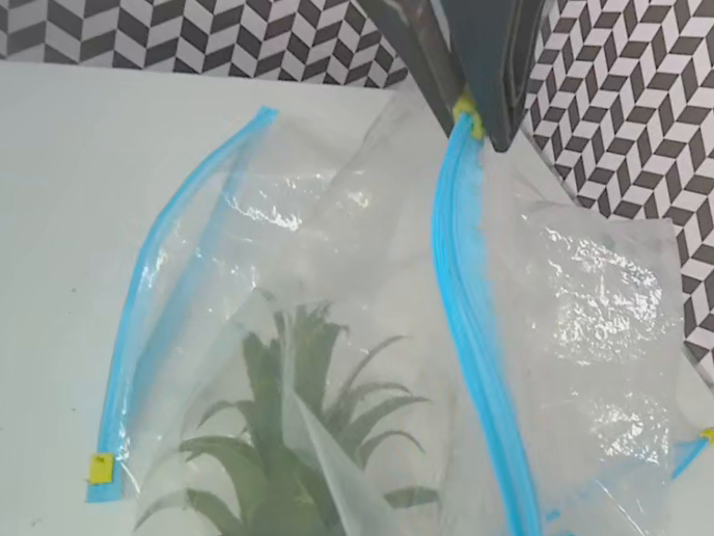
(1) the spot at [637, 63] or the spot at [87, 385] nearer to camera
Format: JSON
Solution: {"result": "spot at [87, 385]"}
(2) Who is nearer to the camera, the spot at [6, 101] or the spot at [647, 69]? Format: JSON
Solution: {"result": "spot at [6, 101]"}
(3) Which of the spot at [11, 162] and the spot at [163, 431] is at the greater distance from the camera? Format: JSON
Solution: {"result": "spot at [11, 162]"}
